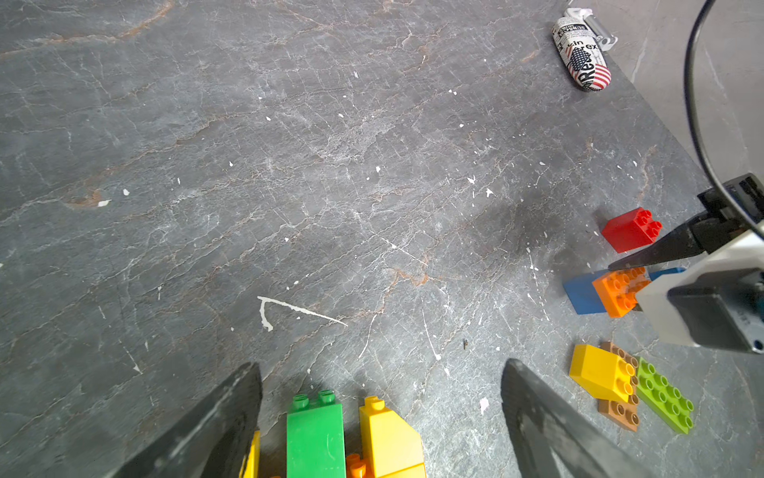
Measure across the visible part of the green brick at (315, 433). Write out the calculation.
True size ≈ 3.1 cm
Edge pixels: (286, 435), (343, 433)
Size in the image = sqrt((343 - 286)^2 + (435 - 433)^2) = 57 px
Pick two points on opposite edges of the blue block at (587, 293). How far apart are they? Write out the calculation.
True size ≈ 3.7 cm
Edge pixels: (585, 274), (590, 313)
Size in the image = sqrt((590 - 585)^2 + (313 - 274)^2) = 39 px
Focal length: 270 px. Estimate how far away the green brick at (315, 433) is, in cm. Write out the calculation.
Depth = focal length * true size / size in the image = 270 * 3.1 / 57 = 14.7 cm
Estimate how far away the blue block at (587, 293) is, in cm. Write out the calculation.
Depth = focal length * true size / size in the image = 270 * 3.7 / 39 = 25.6 cm
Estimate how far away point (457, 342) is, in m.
0.227
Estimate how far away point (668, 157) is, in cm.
46.5
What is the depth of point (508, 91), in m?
0.390
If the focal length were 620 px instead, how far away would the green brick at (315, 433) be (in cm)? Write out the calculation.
Depth = focal length * true size / size in the image = 620 * 3.1 / 57 = 33.7 cm
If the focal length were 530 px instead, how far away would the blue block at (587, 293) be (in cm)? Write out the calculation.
Depth = focal length * true size / size in the image = 530 * 3.7 / 39 = 50.3 cm
